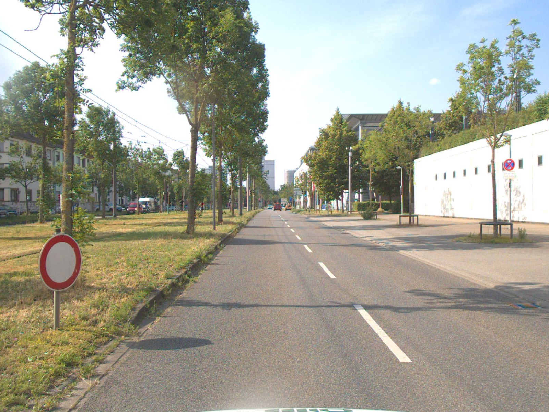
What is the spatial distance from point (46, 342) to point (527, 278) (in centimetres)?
932

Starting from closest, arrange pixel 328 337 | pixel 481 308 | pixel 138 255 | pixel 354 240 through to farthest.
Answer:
pixel 328 337 < pixel 481 308 < pixel 138 255 < pixel 354 240

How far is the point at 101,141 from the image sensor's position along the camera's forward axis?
4531 centimetres

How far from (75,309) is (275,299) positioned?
3.11 meters

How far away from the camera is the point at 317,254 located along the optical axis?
16580 millimetres

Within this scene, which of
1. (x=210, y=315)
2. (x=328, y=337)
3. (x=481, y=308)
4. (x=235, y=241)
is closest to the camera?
(x=328, y=337)

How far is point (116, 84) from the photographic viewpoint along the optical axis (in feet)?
66.5

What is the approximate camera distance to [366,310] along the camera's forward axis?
787 centimetres

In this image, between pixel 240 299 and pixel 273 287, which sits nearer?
pixel 240 299

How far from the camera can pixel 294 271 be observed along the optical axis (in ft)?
40.6

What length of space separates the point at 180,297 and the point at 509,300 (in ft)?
17.5

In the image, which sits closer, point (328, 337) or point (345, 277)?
point (328, 337)

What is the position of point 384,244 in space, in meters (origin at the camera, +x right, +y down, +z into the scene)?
(4.23, 1.39, 21.19)

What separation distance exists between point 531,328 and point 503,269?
611 cm

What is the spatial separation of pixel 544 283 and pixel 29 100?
30.4 meters

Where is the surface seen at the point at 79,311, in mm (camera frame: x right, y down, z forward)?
(-2387, 1227, 6799)

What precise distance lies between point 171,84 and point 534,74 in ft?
44.4

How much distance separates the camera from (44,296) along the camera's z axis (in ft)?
25.3

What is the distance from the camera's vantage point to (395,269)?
522 inches

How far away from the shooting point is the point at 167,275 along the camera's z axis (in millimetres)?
9898

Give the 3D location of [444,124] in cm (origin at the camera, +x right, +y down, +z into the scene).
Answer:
(1965, -896, 6385)

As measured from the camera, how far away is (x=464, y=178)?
141 ft

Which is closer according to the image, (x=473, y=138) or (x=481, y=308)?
(x=481, y=308)
